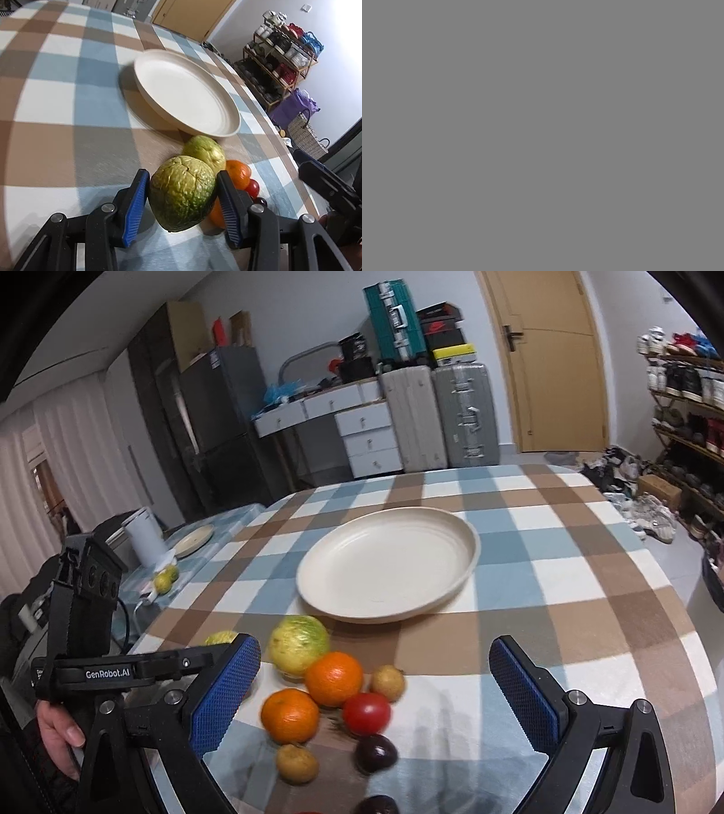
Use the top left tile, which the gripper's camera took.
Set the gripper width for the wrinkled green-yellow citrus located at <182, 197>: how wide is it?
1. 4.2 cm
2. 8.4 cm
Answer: 1
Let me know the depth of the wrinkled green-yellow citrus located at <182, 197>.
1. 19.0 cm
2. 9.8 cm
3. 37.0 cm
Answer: 2
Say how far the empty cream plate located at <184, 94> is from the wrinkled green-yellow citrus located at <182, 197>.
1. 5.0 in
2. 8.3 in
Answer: 2
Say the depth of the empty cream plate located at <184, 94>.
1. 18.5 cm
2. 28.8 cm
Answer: 2
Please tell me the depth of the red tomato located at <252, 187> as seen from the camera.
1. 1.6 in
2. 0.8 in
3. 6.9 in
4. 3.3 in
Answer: 3
